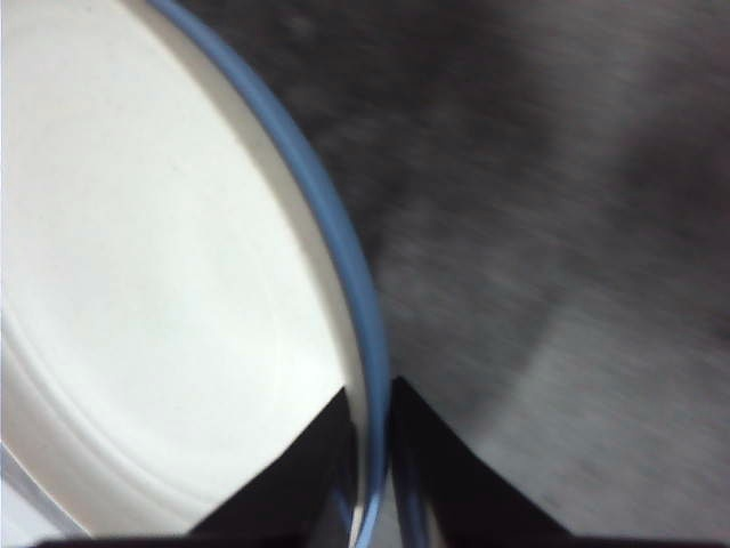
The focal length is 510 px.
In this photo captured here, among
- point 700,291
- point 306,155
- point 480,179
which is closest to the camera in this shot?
point 306,155

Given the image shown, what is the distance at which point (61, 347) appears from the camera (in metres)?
0.21

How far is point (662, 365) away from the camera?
5.45 inches

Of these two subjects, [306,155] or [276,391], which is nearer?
[306,155]

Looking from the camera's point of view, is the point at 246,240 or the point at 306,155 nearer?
the point at 306,155

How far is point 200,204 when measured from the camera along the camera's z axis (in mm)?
148

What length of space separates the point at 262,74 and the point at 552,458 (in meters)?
0.15

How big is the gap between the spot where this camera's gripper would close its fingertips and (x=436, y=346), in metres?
0.05

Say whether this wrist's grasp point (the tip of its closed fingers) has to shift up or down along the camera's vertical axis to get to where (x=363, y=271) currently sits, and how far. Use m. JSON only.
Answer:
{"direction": "up", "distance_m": 0.030}

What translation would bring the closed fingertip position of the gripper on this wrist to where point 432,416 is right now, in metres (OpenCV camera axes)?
(0.010, -0.001, -0.022)

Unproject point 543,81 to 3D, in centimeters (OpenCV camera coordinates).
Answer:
(4.5, -5.1, 13.7)

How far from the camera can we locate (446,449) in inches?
3.45

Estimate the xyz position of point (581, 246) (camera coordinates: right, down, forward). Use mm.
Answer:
(57, -7, 142)

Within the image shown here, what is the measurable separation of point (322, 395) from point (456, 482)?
0.08m

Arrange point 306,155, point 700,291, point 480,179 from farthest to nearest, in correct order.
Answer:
point 480,179
point 700,291
point 306,155

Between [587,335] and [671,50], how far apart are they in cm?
7.5

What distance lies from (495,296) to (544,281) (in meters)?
0.01

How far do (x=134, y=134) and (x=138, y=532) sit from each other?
0.502 ft

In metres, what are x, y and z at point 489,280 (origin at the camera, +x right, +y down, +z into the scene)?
(0.035, 0.002, 0.156)

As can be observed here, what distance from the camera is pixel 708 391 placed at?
0.441 ft

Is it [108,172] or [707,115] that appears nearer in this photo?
[707,115]

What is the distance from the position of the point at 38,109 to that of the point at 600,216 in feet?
0.56

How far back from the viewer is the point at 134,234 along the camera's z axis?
168mm

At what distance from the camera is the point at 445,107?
151 mm

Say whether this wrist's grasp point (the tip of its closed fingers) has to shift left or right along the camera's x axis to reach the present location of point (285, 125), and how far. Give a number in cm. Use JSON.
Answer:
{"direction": "left", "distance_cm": 2.0}

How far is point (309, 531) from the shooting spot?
0.223ft

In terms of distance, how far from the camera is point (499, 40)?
140 millimetres
